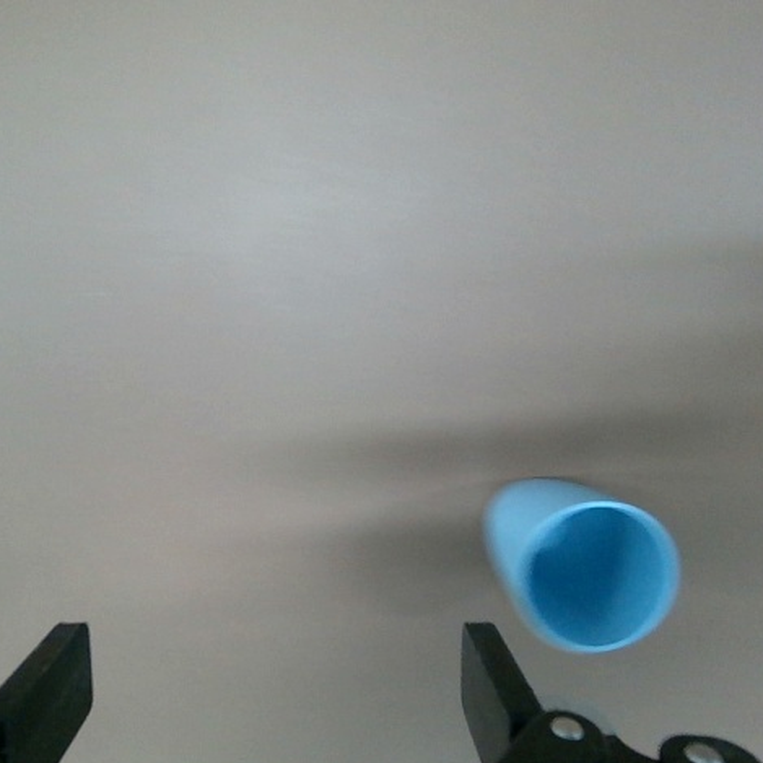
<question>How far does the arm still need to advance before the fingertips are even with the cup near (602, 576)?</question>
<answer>19.3 centimeters.</answer>
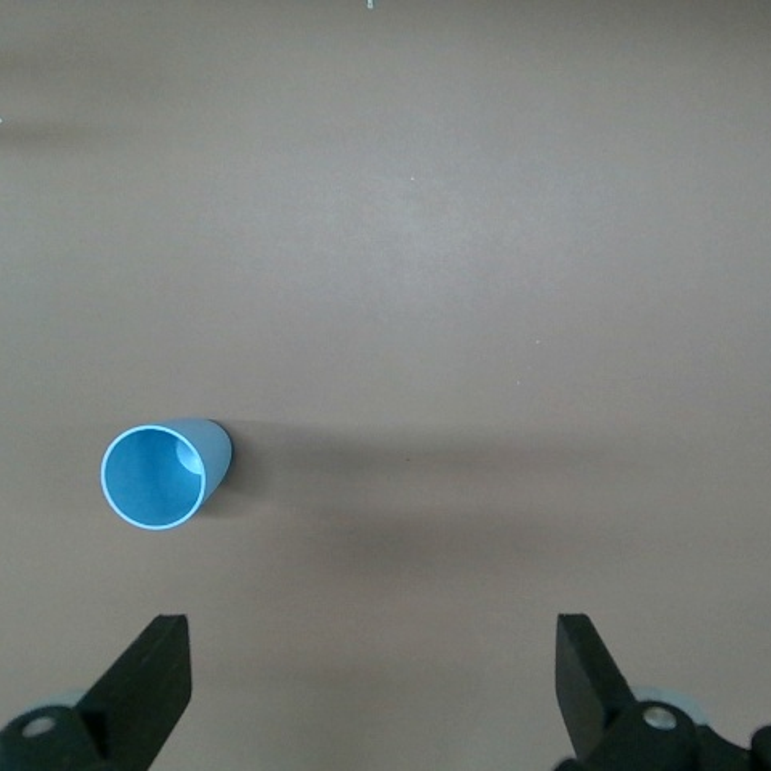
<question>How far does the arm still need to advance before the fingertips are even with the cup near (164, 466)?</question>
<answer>37.4 centimeters.</answer>
